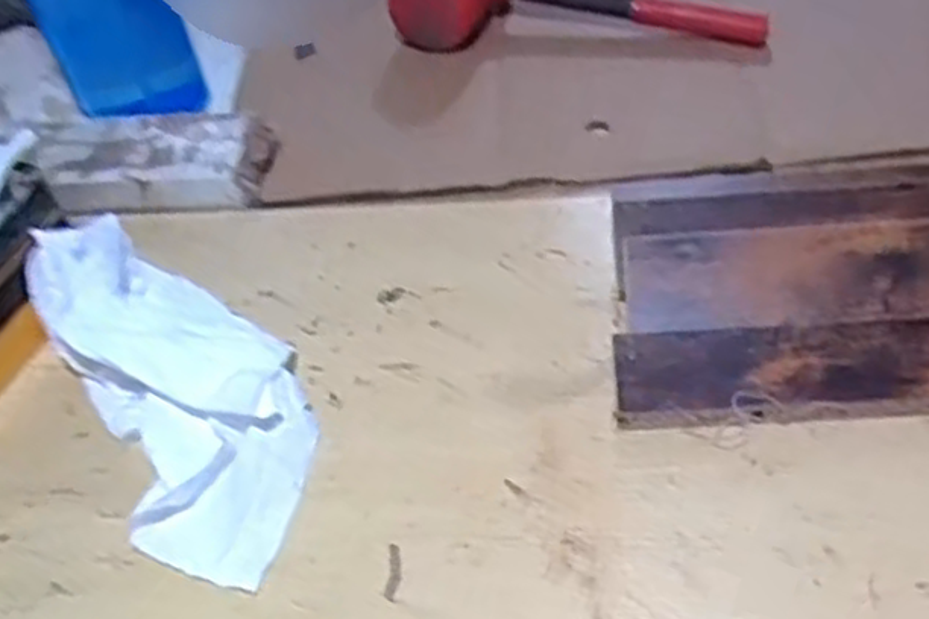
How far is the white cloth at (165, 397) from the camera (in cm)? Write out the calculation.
Endpoints: (103, 214), (258, 588)
Physical size ≈ 23.2 cm
Size in pixels = √((258 − 103)² + (588 − 214)²) = 405 px
Focal length ≈ 1000 px
Distance from the camera = focal length × physical size / size in pixels = 1000 × 23.2 / 405 = 57.3 cm
